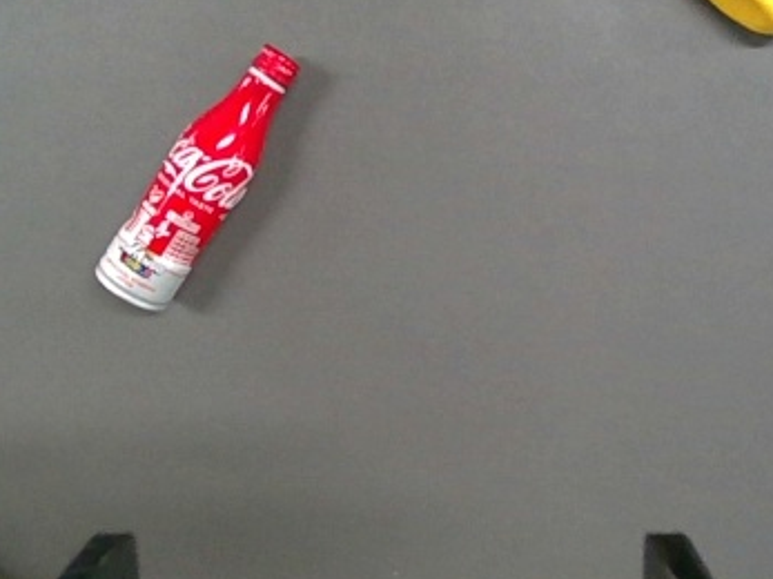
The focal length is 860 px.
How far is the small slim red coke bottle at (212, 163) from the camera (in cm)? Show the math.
Real size ≈ 18.4 cm
Edge pixels: (126, 298), (284, 53)
Size in pixels = sqrt((284 - 126)^2 + (298 - 53)^2) = 292 px
Distance = focal length * real size / size in pixels = 860 * 18.4 / 292 = 54.2 cm
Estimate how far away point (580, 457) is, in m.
0.61
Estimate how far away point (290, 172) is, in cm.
58.9
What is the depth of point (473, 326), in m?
0.60
